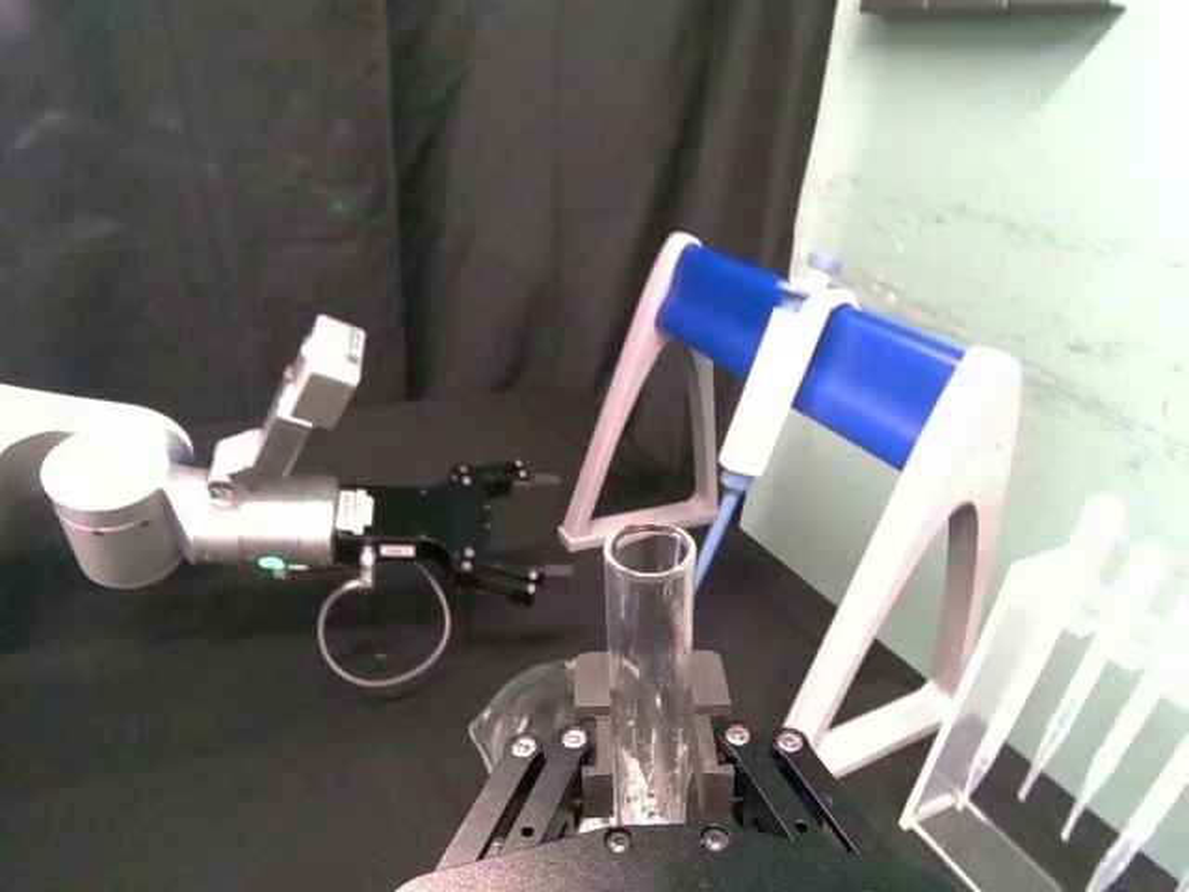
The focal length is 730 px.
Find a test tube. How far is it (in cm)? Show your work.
Location: (651, 558)
Edge pixels: (610, 674), (688, 674)
Size in the image = 688 - 610 = 78 px
Physical size ≈ 1.5 cm
Distance = focal length * physical size / size in the image = 730 * 1.5 / 78 = 14.0 cm
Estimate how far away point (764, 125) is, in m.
0.853
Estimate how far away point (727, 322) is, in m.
0.513
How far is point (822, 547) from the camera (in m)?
1.028
